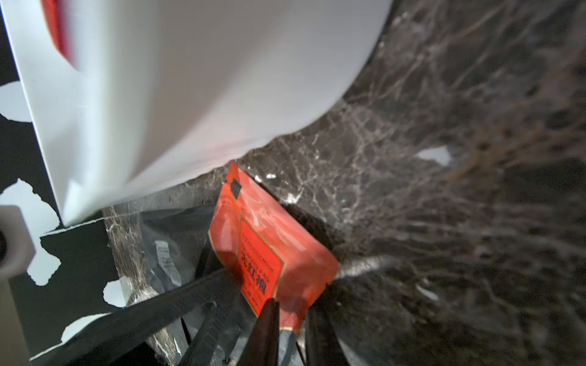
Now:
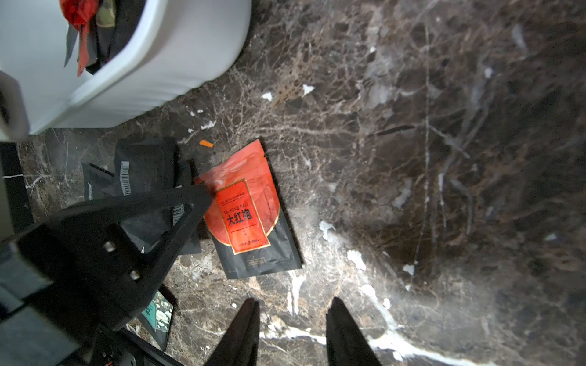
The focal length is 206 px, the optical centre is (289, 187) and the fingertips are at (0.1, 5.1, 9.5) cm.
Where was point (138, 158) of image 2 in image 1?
[178, 236]
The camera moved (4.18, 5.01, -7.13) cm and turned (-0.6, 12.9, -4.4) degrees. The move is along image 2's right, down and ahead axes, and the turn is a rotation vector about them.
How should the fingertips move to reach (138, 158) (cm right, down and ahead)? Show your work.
Same point in image 1: (178, 236)
Lens distortion: small
With the camera's turn undone = (178, 236) rotated by (0.6, -12.9, 4.4) degrees = (105, 230)
Parallax in y = 230 − 158 = 72 px
Pixels from centre = 230 − 187 = 43 px
Depth = (focal length × move down − pixels from centre × move ahead) ÷ parallax = (206 × 5.01 − 43 × (-7.13)) ÷ 72 = (1032.06 − (-306.59)) ÷ 72 = 1338.65 ÷ 72 = 18.6 cm
Right of the camera = (x − centre x) × depth ÷ focal length = (138 − 289) × 18.6 ÷ 206 = -13.6 cm
Down from the camera = (y − centre y) × depth ÷ focal length = (158 − 187) × 18.6 ÷ 206 = -2.6 cm
Offset = (right, down, depth) − fingertips = (-13.6, -2.6, 18.6) − (0.1, 5.1, 9.5) = (-13.7, -7.7, 9.1) cm
If I closed now, would that point be between the fingertips? no
